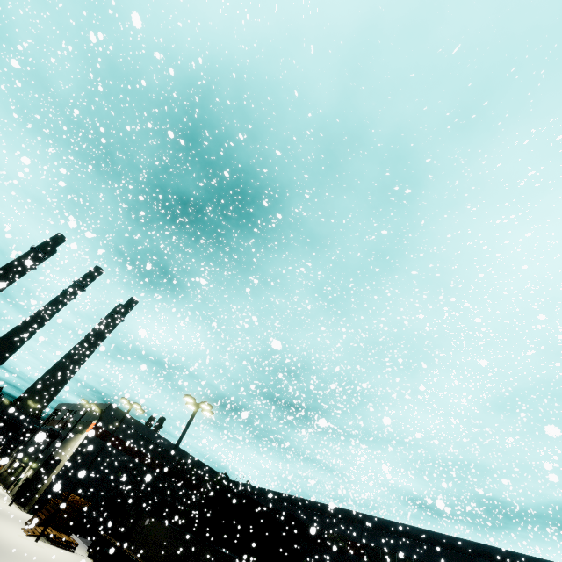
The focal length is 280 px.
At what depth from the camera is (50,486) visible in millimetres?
28312

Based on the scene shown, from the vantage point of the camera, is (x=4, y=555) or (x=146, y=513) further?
(x=146, y=513)

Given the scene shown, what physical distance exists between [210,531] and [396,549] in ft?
57.6

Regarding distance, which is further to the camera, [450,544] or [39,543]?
[450,544]

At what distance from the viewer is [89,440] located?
31.6m

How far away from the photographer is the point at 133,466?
112 ft

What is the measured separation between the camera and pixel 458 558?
23484 millimetres

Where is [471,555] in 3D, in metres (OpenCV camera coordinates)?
(15.61, 22.54, 23.08)

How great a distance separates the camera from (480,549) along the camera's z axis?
75.5 ft

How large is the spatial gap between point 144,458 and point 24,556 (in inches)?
829

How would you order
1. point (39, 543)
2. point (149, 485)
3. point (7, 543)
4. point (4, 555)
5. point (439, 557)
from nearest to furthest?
point (4, 555) < point (7, 543) < point (39, 543) < point (439, 557) < point (149, 485)

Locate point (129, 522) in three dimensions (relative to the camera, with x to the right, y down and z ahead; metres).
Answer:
(-14.76, 23.48, 27.38)

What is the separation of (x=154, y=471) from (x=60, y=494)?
32.2 ft

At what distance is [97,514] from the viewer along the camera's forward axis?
30.6 m

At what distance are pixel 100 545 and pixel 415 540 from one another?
88.7 feet

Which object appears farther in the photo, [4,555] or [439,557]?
[439,557]

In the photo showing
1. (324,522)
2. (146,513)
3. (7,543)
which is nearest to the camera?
(7,543)

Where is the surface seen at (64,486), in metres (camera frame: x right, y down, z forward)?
(-22.51, 21.41, 29.22)

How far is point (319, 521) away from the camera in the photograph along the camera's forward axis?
31.8 m

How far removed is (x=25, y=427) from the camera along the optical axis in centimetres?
7150

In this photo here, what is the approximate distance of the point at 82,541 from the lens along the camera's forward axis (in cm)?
2720

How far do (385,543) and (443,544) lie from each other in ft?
17.1

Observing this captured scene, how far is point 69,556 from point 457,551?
99.3ft
